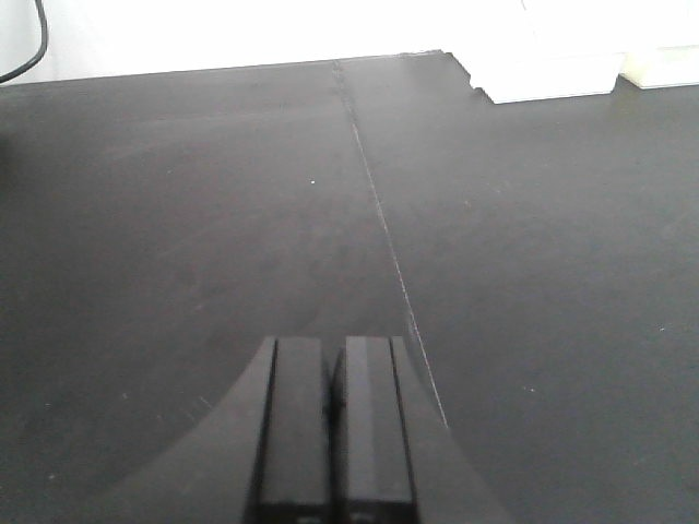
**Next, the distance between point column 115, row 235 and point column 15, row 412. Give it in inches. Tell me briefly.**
roughly 6.6 inches

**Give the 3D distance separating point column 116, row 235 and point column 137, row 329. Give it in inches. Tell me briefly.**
Estimated: 4.6 inches.

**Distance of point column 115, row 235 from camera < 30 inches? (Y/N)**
Y

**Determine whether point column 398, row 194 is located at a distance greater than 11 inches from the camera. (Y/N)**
Y

